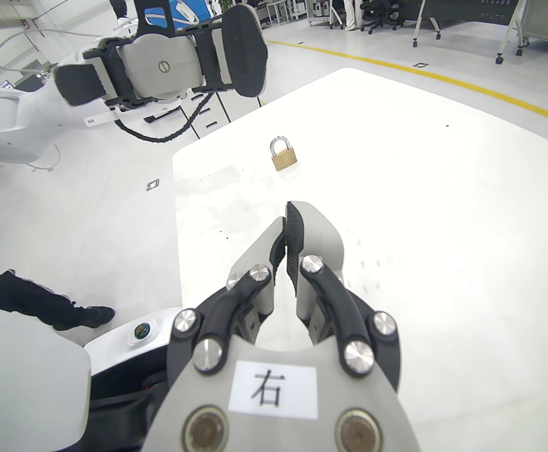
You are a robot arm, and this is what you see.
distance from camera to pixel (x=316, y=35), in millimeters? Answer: 3871 mm
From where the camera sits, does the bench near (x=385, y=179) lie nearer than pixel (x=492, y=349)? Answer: no
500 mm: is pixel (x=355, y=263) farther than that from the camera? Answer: no
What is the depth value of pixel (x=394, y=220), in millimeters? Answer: 260 mm
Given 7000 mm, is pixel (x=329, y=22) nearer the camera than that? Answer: yes
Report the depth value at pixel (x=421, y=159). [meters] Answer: 0.306 m
